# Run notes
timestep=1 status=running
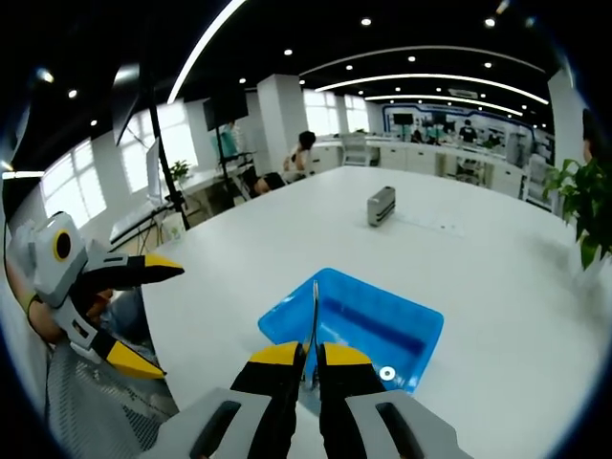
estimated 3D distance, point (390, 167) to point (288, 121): 2.3 m
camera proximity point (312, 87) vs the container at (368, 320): the container at (368, 320)
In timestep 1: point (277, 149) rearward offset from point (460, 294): 3.5 m
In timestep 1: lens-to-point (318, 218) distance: 0.5 m
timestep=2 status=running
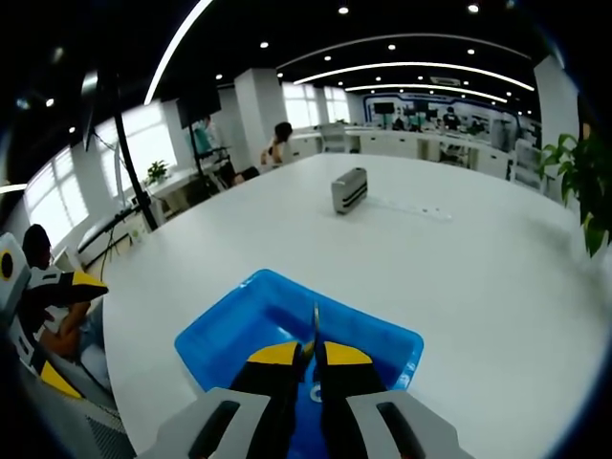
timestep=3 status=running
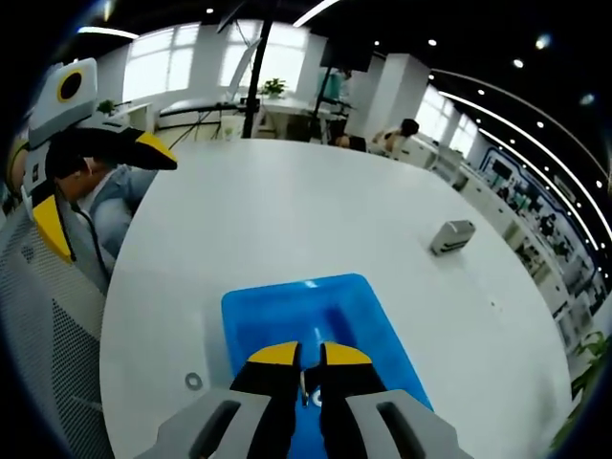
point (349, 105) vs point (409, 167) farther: point (349, 105)
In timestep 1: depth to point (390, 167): 2.4 m
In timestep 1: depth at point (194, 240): 0.5 m
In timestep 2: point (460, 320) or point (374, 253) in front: point (460, 320)
